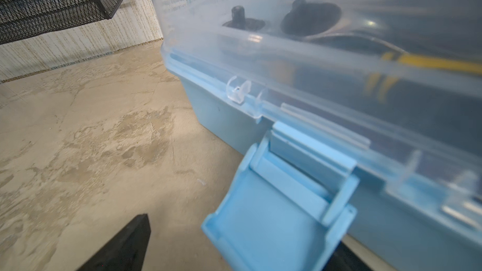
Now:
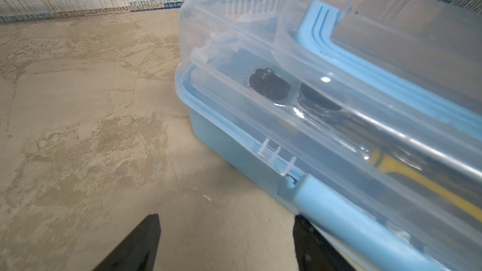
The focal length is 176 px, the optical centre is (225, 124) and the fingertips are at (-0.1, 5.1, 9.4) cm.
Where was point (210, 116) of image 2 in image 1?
[189, 75]
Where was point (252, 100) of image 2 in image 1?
[220, 34]
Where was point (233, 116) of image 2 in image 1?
[210, 69]
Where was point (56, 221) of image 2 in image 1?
[67, 195]
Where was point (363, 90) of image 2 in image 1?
out of view
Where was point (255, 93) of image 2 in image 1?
[224, 28]
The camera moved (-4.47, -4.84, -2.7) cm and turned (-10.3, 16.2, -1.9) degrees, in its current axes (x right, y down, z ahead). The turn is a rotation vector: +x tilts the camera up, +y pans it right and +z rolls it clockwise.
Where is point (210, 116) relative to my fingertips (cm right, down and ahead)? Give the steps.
Same point in image 1: (189, 75)
Lens distortion: small
Corrected for the turn = (189, 75) rotated by (10.3, -16.2, 1.9) degrees = (130, 28)
Disparity in y = 28 - 116 = -88 px
Pixels from centre = 28 - 124 = -96 px
Depth = (focal length * move down - pixels from centre * move ahead) / disparity = (176 * (-4.84) - (-96) * (-2.7)) / (-88) = (-851.84 - 259.2) / (-88) = -1111.04 / (-88) = 12.6 cm
Right of the camera = (x - centre x) * depth / focal length = (210 - 225) * 12.6 / 176 = -1.1 cm
Down from the camera = (y - centre y) * depth / focal length = (116 - 124) * 12.6 / 176 = -0.6 cm
Offset = (right, down, depth) - fingertips = (-1.1, -0.6, 12.6) - (-0.1, 5.1, 9.4) = (-1.0, -5.7, 3.2) cm
Between the fingers? no
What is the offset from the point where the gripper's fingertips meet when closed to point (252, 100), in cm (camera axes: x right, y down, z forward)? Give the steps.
Same point in image 1: (220, 34)
Lens distortion: small
Corrected for the turn = (220, 34) rotated by (10.3, -16.2, 1.9) degrees = (169, -18)
Disparity in y = -18 - 100 = -118 px
Pixels from centre = -18 - 124 = -142 px
Depth = (focal length * move down - pixels from centre * move ahead) / disparity = (176 * (-4.84) - (-142) * (-2.7)) / (-118) = (-851.84 - 383.4) / (-118) = -1235.24 / (-118) = 10.5 cm
Right of the camera = (x - centre x) * depth / focal length = (252 - 225) * 10.5 / 176 = 1.6 cm
Down from the camera = (y - centre y) * depth / focal length = (100 - 124) * 10.5 / 176 = -1.4 cm
Offset = (right, down, depth) - fingertips = (1.6, -1.4, 10.5) - (-0.1, 5.1, 9.4) = (1.7, -6.5, 1.1) cm
Between the fingers? no
